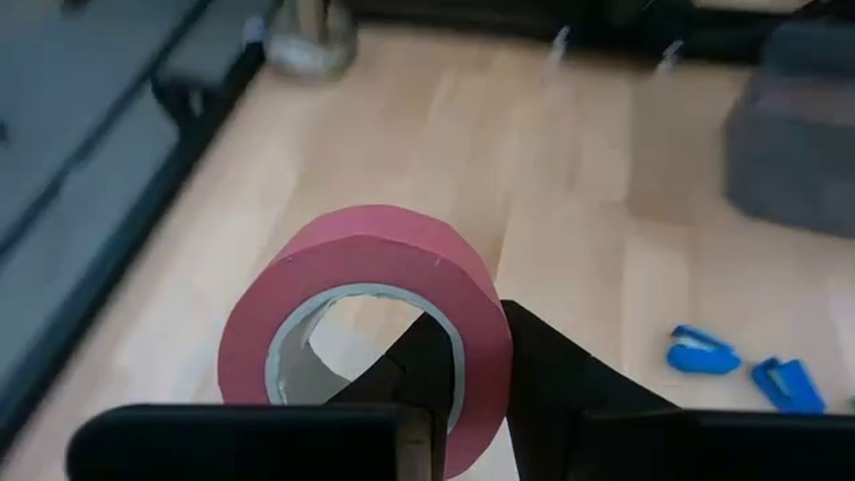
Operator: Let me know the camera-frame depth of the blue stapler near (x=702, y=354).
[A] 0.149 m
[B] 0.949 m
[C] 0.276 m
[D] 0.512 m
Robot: C
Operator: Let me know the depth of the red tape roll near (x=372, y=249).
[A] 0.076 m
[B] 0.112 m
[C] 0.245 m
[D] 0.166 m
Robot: A
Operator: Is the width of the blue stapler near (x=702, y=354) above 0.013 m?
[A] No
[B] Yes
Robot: B
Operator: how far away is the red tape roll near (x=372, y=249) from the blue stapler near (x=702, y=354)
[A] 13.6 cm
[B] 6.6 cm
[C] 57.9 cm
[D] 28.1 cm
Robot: D
